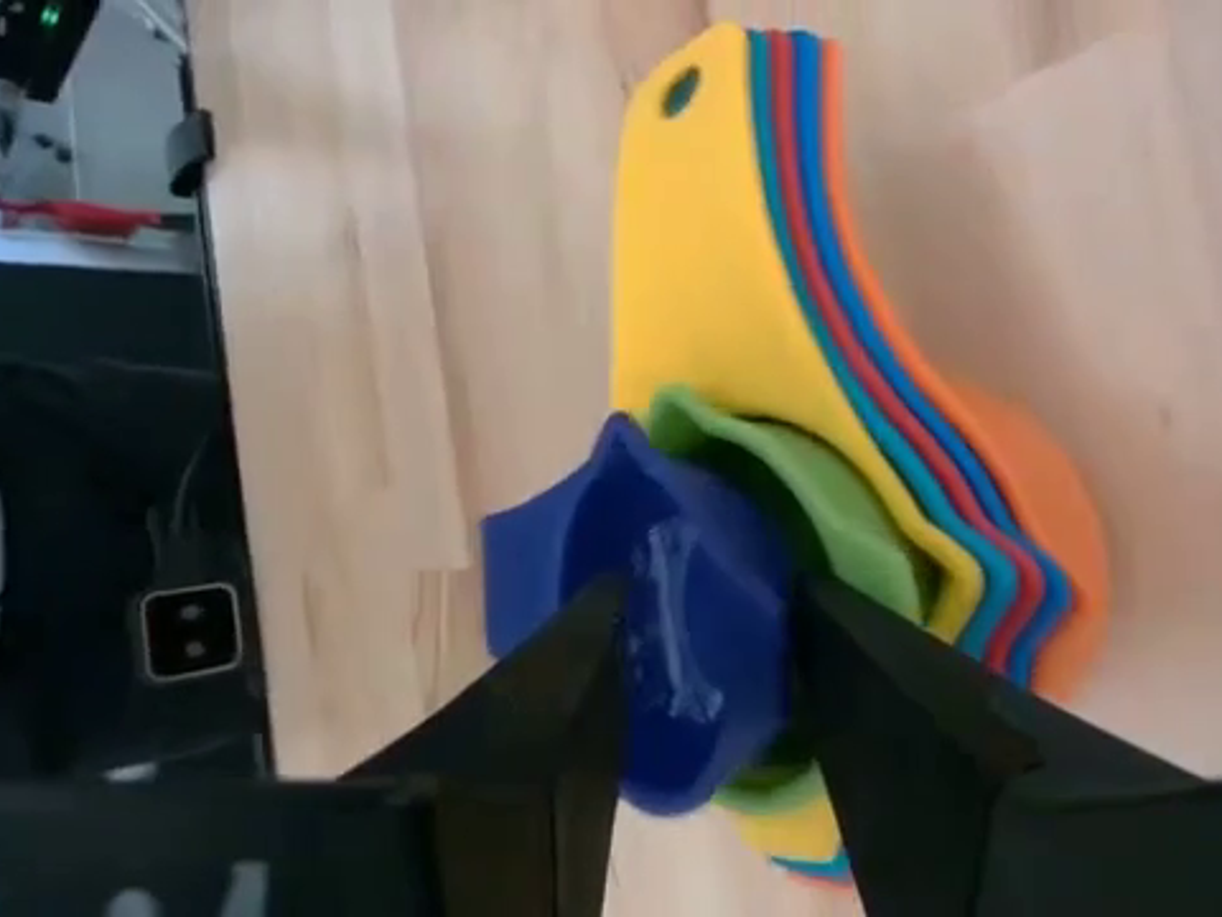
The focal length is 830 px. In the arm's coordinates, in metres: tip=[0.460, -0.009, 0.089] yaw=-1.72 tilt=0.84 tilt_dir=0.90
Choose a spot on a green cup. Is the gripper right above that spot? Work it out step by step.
Green cup: at (838, 520)
Where the gripper would land: (720, 600)
Error right in the image ≈ 0.012 m
Error up in the image ≈ 0.011 m
Image right, in the arm's axes = (cos(yaw), sin(yaw)) = (cos(-1.72), sin(-1.72)) = (-0.149, -0.989)
Image up, in the arm's axes = (-sin(yaw), cos(yaw)) = (0.989, -0.149)
Move = error right · image right + error up · image up = 0.012 · (-0.149, -0.989) + 0.011 · (0.989, -0.149) = (0.009, -0.014) m
Target = tip + move = (0.460, -0.009) + (0.009, -0.014) = (0.469, -0.023) m
Length of the move = √(0.009² + (-0.014)²) = 0.017 m
Lined up (within 0.02 m)? 0.017 < 0.02, so yes
